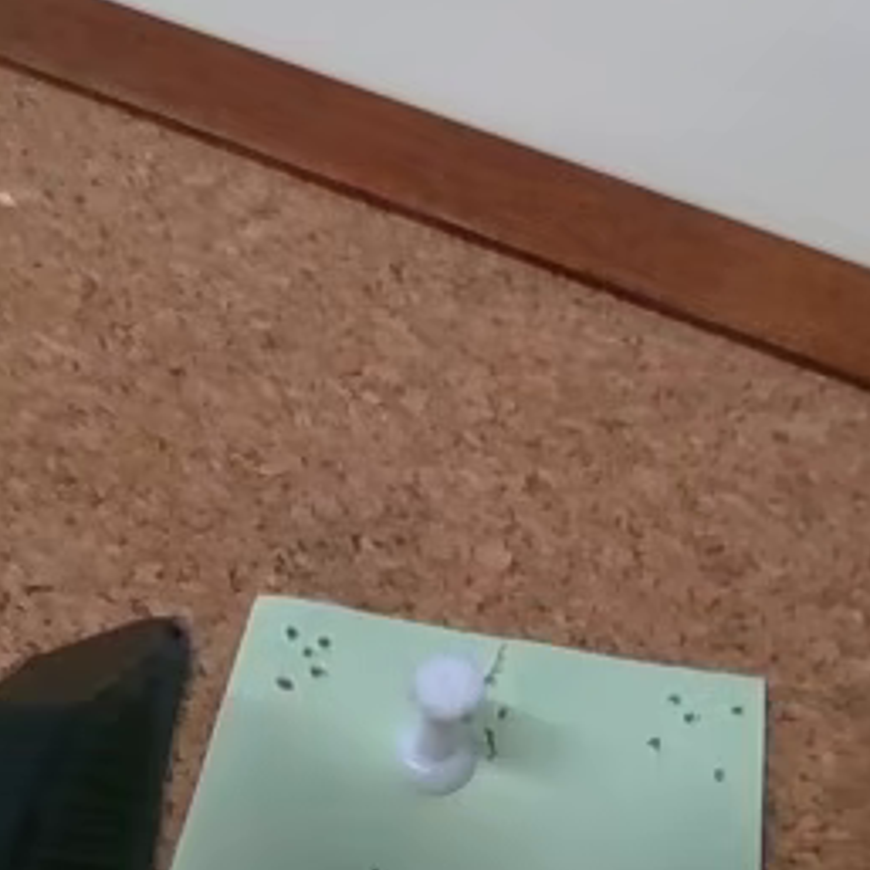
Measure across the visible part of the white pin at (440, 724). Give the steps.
Physical size ≈ 1.3 cm
Edges: (434, 794), (447, 655)
Size in pixels = √((447 − 434)² + (794 − 655)²) = 140 px
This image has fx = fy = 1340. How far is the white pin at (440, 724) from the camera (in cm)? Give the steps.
Depth = focal length × physical size ÷ size in pixels = 1340 × 1.3 ÷ 140 = 12.4 cm
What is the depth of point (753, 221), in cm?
18.1
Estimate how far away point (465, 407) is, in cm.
14.7
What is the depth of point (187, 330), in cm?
15.2
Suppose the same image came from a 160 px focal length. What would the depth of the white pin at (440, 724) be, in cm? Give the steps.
Depth = focal length × physical size ÷ size in pixels = 160 × 1.3 ÷ 140 = 1.5 cm
